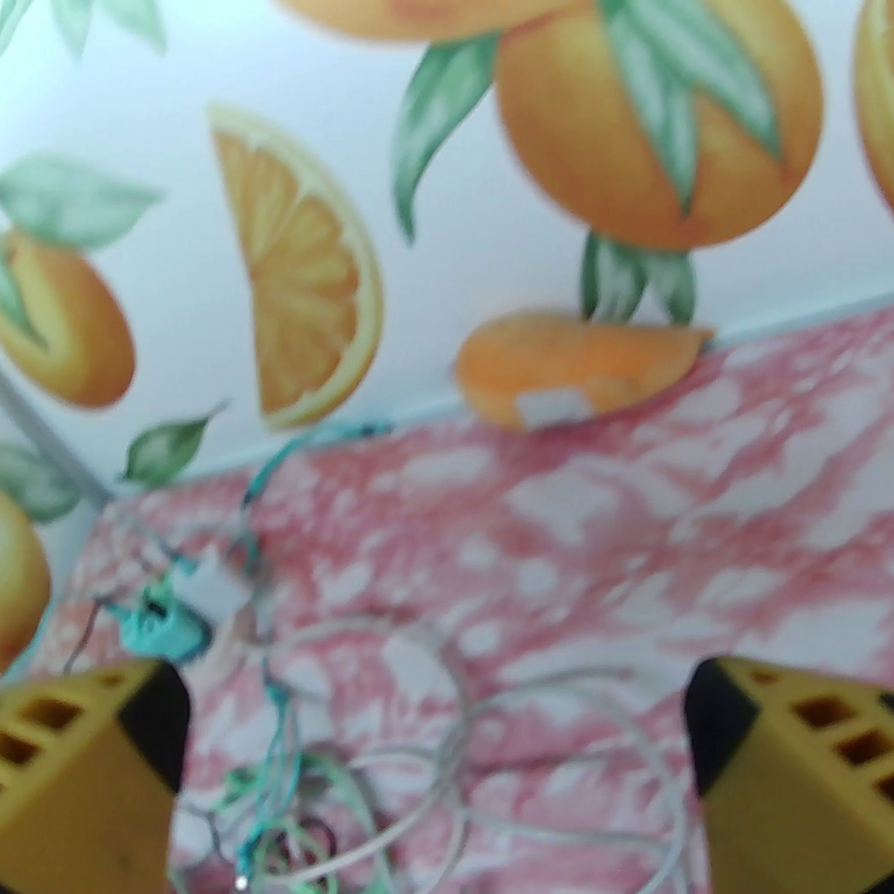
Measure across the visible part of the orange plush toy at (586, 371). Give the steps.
Physical size ~ 7.5 cm
Endpoints: (577, 320), (594, 416)
Apparent size = sqrt((594 - 577)**2 + (416 - 320)**2) = 97 px
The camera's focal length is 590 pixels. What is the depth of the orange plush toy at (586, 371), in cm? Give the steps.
Depth = focal length * physical size / apparent size = 590 * 7.5 / 97 = 45.6 cm
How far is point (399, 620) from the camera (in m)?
0.407
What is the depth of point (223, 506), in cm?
61.9
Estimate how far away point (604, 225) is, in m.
0.437
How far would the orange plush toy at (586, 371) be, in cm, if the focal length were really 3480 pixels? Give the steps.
Depth = focal length * physical size / apparent size = 3480 * 7.5 / 97 = 269.1 cm
